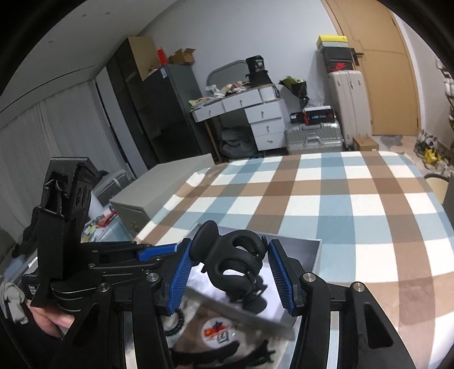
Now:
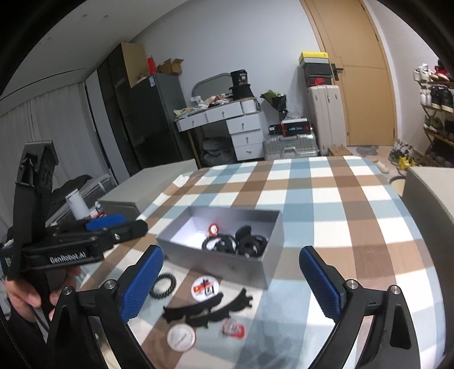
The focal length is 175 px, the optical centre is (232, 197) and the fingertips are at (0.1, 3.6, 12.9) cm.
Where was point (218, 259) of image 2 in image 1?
[234, 310]
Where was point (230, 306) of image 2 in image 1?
[246, 360]
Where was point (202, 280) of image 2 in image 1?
[215, 323]
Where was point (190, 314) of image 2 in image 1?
[199, 362]
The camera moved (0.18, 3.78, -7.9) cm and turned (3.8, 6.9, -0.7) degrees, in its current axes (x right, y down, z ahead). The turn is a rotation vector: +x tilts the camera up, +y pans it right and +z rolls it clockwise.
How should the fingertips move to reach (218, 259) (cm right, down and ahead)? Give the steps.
Same point in image 1: (234, 310)
Lens distortion: too large to triangulate
Estimated depth ~ 20.9 cm
Right of the camera ~ -1.7 cm
Down from the camera ~ 7.8 cm
Offset = (right, down, depth) - fingertips = (-1.7, 7.8, 20.9) - (0.1, 3.6, 12.9) = (-1.8, 4.2, 8.0) cm
Between the fingers? no
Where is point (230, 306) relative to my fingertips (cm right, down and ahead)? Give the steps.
Same point in image 1: (246, 360)
Lens distortion: too large to triangulate
Estimated depth ~ 18.6 cm
Right of the camera ~ -0.2 cm
Down from the camera ~ 13.5 cm
Offset = (right, down, depth) - fingertips = (-0.2, 13.5, 18.6) - (0.1, 3.6, 12.9) = (-0.3, 9.9, 5.7) cm
Between the fingers? no
